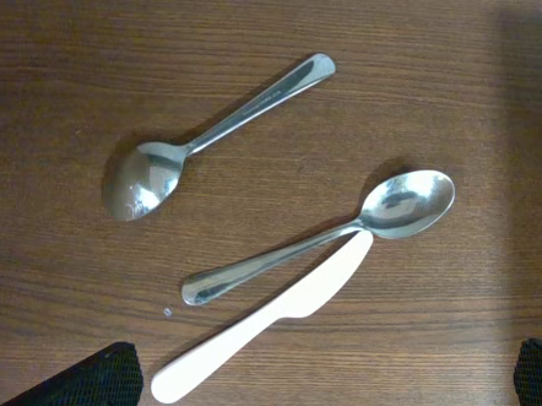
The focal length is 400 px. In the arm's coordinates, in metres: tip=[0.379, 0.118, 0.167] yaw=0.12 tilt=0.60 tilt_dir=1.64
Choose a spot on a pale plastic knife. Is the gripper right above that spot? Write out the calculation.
Pale plastic knife: pixel (296, 304)
Where the gripper would land: (321, 307)
Gap right in the image ≈ -0.017 m
Gap up in the image ≈ 0.002 m
Image right, in the arm's axes = (cos(yaw), sin(yaw)) = (cos(0.12), sin(0.12)) = (0.993, 0.120)
Image up, in the arm's axes = (-sin(yaw), cos(yaw)) = (-0.120, 0.993)
Move = gap right * image right + gap up * image up = -0.017 * (0.993, 0.120) + 0.002 * (-0.120, 0.993) = (-0.017, 0.000) m
Goal = tip + move = (0.379, 0.118) + (-0.017, 0.000) = (0.362, 0.118) m
Length of the move = sqrt((-0.017)^2 + 0.000^2) = 0.017 m
Lined up (within 0.02 m)? 0.017 < 0.02, so yes
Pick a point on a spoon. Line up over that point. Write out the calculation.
Spoon: pixel (407, 203)
Where the gripper would land: (321, 307)
Gap right in the image ≈ 0.059 m
Gap up in the image ≈ 0.071 m
Image right, in the arm's axes = (cos(yaw), sin(yaw)) = (cos(0.12), sin(0.12)) = (0.993, 0.120)
Image up, in the arm's axes = (-sin(yaw), cos(yaw)) = (-0.120, 0.993)
Move = gap right * image right + gap up * image up = 0.059 * (0.993, 0.120) + 0.071 * (-0.120, 0.993) = (0.050, 0.078) m
Goal = tip + move = (0.379, 0.118) + (0.050, 0.078) = (0.429, 0.196) m
Length of the move = sqrt(0.050^2 + 0.078^2) = 0.093 m
Lined up before moving (within 0.02 m)? 0.093 >= 0.02, so no
